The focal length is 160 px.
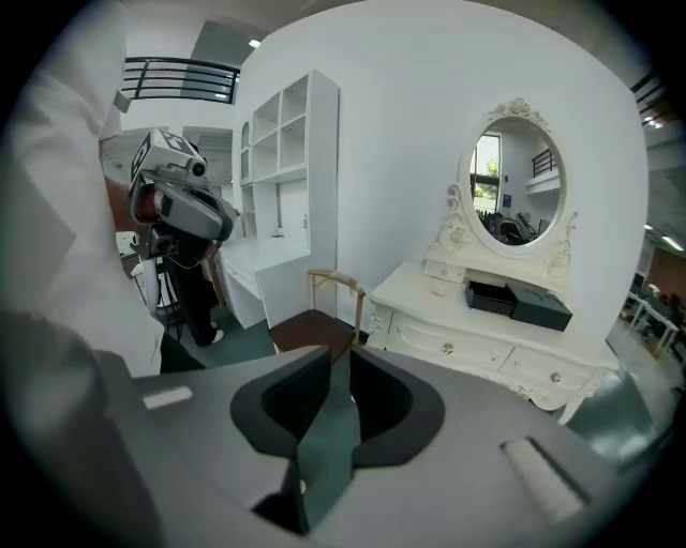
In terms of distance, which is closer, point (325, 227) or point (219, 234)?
point (219, 234)

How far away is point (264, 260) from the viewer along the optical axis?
2.844ft

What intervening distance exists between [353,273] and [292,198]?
859 mm

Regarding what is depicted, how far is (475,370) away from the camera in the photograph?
1.322 ft

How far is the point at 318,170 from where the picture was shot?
0.87 metres

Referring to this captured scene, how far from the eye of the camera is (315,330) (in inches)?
34.73

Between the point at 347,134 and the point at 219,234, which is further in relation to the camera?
the point at 347,134

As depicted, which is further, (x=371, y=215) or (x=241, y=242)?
(x=241, y=242)

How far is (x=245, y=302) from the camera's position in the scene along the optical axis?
4.313 feet

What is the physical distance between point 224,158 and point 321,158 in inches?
217.02

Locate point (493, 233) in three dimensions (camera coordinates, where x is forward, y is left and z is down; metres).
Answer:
(0.597, -0.710, -0.176)

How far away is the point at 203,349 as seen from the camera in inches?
42.20

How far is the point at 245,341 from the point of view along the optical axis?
1236 millimetres

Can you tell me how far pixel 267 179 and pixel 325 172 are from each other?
54.2 centimetres

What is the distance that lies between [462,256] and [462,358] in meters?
0.48

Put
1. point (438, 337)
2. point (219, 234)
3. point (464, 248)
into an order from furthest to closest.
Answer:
point (464, 248), point (438, 337), point (219, 234)

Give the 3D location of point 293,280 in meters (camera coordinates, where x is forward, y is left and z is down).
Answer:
(0.931, 0.302, 0.060)

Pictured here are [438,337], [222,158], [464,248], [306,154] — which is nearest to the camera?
[438,337]

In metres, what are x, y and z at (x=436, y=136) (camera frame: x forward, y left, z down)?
(0.610, -0.469, -0.682)

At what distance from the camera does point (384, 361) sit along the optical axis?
0.282 ft

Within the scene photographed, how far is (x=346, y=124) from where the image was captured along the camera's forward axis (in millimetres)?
847

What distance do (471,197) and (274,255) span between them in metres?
1.09

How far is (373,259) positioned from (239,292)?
1.14 meters
